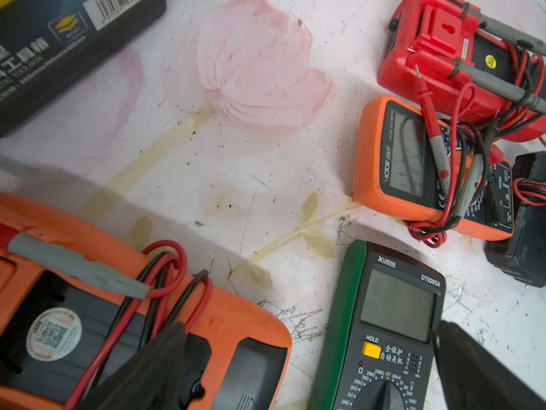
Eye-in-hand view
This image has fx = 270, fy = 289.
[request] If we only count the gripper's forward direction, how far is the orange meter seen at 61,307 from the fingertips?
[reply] Approx. 2.1 centimeters
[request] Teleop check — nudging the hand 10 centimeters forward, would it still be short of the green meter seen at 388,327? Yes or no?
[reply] No
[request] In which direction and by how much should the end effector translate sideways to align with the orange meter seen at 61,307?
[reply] Left by 11.1 centimeters
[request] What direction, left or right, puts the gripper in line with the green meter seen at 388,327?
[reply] Right
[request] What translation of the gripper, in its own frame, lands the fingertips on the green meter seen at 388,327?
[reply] Right by 5.5 centimeters, down by 8.3 centimeters, forward by 6.7 centimeters
